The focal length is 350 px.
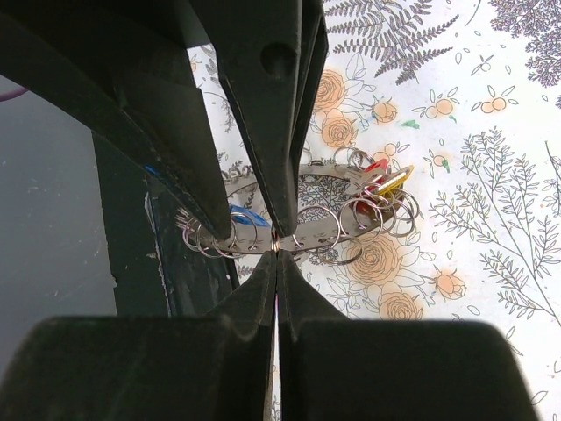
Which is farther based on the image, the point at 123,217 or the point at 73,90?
the point at 123,217

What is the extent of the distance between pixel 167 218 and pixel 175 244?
0.084 ft

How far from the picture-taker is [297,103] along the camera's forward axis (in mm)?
124

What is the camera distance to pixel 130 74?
8.4 cm

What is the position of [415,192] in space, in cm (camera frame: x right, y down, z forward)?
(10.0, -1.6, 25.6)

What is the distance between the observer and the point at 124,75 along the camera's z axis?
8.1cm

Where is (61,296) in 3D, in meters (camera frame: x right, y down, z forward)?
(-0.219, 0.082, 0.341)

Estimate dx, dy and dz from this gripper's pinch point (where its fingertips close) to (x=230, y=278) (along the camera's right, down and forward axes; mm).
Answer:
(-41, 35, 142)

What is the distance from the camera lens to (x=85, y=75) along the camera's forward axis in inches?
2.98

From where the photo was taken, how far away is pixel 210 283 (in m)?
0.296

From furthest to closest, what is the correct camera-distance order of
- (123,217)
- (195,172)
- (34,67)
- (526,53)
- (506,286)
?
(123,217) > (526,53) > (506,286) > (195,172) > (34,67)

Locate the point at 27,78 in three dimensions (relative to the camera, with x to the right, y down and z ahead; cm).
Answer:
(-5.7, -3.1, 7.7)

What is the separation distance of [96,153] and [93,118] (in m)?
0.310

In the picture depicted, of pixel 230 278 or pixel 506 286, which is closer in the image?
pixel 506 286

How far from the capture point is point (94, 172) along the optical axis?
35.7cm

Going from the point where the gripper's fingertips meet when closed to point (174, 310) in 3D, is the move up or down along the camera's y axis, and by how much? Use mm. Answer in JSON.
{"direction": "down", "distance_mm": 64}

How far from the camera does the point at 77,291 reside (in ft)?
1.102

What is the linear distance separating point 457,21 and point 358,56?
79 millimetres

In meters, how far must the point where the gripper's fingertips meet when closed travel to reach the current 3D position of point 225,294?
0.155

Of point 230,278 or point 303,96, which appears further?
point 230,278

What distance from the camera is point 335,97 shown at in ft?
0.949

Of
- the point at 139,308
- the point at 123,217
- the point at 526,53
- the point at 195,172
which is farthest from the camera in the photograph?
the point at 123,217

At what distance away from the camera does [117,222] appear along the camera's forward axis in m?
0.334

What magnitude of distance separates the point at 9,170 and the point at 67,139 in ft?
0.293

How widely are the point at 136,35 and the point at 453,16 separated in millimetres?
276

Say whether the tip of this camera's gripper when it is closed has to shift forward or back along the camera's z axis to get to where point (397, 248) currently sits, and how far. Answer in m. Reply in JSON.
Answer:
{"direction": "forward", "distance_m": 0.103}

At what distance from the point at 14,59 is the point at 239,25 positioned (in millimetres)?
48
